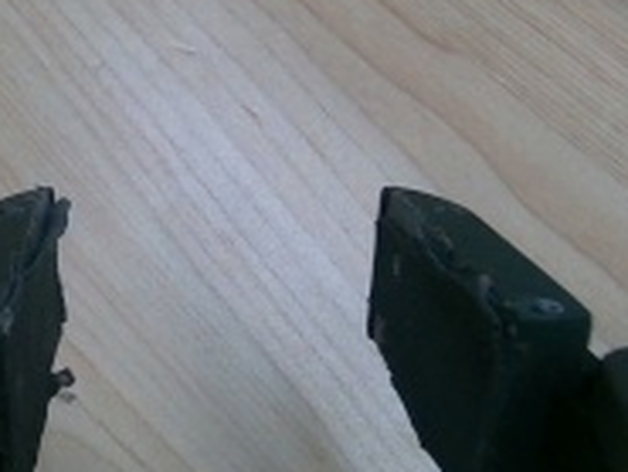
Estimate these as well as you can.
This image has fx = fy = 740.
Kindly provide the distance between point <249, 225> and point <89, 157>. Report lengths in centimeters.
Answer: roughly 4.2 cm
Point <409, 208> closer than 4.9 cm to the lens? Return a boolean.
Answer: false
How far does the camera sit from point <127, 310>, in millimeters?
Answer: roughly 155 mm
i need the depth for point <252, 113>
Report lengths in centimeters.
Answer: roughly 17.6 cm
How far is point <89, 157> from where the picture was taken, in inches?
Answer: roughly 6.6 in
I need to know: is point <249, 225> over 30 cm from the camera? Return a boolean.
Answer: false
